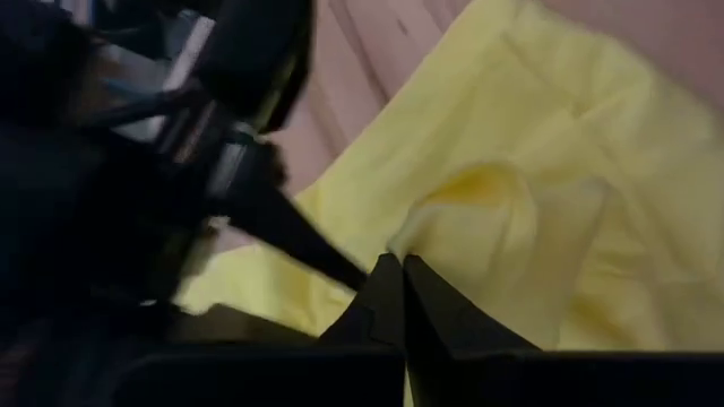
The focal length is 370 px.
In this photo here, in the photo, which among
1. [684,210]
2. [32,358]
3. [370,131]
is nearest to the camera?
[32,358]

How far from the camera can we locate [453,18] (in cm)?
25.5

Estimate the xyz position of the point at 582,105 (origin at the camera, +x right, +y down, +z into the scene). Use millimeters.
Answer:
(113, -52, 190)

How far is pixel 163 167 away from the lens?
11.6cm

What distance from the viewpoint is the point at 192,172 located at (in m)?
0.120

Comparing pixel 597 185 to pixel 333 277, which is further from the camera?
pixel 597 185

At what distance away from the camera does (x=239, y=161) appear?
120 mm

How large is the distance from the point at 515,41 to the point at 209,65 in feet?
0.603

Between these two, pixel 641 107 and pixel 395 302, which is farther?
pixel 641 107

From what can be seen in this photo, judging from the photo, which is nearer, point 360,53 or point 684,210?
point 684,210

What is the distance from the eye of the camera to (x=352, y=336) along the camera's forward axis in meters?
0.062

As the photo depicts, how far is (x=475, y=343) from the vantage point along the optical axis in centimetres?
5.9

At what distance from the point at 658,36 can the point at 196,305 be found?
52.8 cm

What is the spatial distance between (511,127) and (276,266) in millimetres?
253

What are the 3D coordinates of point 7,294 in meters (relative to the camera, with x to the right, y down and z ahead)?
(-0.093, 0.023, 0.095)

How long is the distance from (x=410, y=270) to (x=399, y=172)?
0.183 m

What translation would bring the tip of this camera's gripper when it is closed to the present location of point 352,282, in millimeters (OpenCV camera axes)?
(-15, 8, 19)

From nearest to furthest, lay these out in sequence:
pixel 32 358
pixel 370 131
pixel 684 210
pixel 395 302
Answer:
pixel 395 302, pixel 32 358, pixel 684 210, pixel 370 131

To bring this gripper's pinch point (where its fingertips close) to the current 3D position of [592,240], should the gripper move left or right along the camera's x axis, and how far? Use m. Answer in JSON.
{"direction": "right", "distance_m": 0.096}

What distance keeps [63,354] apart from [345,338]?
9.3cm

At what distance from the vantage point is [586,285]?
6.89 inches

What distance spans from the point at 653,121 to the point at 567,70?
51 mm

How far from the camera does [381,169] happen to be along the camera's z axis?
0.284 m

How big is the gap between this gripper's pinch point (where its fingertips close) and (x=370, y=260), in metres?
0.174

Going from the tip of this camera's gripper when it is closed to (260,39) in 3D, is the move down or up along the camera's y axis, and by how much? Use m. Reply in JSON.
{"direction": "up", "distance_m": 0.072}

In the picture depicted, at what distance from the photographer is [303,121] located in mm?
369

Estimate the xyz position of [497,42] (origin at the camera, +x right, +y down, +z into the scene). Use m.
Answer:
(0.083, -0.102, 0.228)
